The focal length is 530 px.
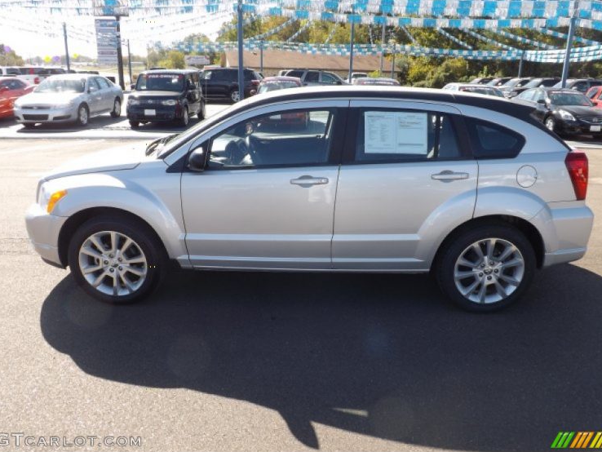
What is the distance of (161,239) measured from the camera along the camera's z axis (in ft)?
14.2

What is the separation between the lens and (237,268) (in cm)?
439

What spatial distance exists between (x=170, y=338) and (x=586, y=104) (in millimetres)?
17177

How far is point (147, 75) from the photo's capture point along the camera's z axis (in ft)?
58.5

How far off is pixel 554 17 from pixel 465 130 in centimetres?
1883

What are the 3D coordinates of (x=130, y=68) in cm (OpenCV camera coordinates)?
(-1479, -1360, 4572)

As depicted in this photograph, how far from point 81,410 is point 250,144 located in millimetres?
2310

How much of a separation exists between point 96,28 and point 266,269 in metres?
37.8

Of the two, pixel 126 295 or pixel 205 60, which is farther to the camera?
pixel 205 60

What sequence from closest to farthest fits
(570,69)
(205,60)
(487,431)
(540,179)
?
(487,431), (540,179), (205,60), (570,69)

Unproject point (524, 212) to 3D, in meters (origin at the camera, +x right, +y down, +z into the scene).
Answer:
(1.78, -0.11, 4.16)

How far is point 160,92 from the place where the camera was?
57.0 feet

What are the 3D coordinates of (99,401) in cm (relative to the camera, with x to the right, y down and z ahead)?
(-122, 105, 319)

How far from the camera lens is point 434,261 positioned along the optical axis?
4421mm

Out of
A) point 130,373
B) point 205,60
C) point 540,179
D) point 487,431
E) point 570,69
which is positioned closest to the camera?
point 487,431

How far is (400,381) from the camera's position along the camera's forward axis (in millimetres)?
3398

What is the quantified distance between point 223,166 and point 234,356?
1.51m

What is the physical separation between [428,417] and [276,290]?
2.11 meters

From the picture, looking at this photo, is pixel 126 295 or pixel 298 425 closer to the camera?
pixel 298 425

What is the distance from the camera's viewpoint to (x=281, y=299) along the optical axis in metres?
4.65

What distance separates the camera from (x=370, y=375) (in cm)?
346

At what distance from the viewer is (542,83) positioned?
2773cm

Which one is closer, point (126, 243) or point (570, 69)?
point (126, 243)
